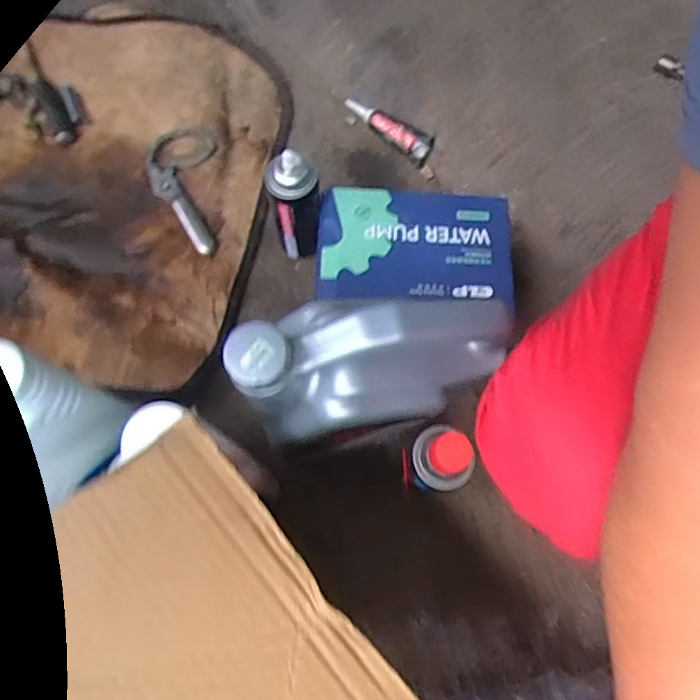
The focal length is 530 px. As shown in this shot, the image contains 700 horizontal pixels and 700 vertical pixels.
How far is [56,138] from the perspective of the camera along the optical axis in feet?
2.534

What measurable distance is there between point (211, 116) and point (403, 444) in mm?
547

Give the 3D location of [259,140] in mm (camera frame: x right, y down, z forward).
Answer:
(-131, -305, 769)

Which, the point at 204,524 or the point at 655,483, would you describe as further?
the point at 204,524

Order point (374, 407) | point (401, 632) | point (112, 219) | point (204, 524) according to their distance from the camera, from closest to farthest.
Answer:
1. point (204, 524)
2. point (374, 407)
3. point (401, 632)
4. point (112, 219)

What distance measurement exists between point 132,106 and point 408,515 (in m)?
0.689

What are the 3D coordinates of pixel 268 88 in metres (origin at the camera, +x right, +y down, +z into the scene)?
(-0.123, -0.393, 0.793)

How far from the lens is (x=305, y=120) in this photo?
0.773 metres

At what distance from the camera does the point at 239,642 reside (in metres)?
0.301

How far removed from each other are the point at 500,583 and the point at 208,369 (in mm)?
423

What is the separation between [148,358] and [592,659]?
0.594 meters

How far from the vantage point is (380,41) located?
0.783 meters

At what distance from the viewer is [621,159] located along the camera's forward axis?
27.58 inches

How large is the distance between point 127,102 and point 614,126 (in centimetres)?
69.2

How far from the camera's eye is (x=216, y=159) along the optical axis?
76.0 centimetres

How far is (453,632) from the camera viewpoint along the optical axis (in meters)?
0.575

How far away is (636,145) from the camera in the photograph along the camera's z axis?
0.706m

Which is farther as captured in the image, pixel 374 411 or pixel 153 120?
pixel 153 120

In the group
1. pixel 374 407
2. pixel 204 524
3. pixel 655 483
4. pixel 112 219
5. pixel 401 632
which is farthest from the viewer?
pixel 112 219

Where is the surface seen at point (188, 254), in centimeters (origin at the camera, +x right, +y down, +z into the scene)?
(-21.3, -12.7, 69.8)

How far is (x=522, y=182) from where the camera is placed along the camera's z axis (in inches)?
27.50

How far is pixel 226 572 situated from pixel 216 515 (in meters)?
0.033

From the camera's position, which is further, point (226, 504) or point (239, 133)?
point (239, 133)
